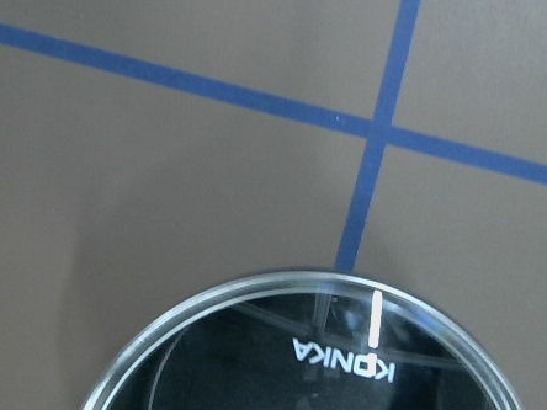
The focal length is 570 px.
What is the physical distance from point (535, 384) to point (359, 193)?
0.440 ft

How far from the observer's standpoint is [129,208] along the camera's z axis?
0.29 m

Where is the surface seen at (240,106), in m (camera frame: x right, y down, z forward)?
(-0.017, -0.050, 0.295)

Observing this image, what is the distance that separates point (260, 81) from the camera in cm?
29.6

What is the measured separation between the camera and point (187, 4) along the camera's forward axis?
0.30 m

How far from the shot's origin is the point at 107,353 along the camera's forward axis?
0.29m

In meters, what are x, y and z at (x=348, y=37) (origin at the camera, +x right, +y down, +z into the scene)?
(0.038, -0.085, 0.298)

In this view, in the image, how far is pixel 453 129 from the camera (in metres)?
0.30

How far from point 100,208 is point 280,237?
3.65 inches

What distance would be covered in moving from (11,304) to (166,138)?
11.6cm

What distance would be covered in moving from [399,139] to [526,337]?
12.1 centimetres

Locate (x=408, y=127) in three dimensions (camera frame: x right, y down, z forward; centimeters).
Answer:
(6.9, -4.0, 29.6)

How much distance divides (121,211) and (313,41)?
131mm

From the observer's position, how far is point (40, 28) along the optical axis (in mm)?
295

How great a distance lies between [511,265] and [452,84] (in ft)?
0.32

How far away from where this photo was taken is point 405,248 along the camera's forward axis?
0.29 m

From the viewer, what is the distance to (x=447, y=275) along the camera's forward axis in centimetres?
29.2

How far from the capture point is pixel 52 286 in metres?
0.29
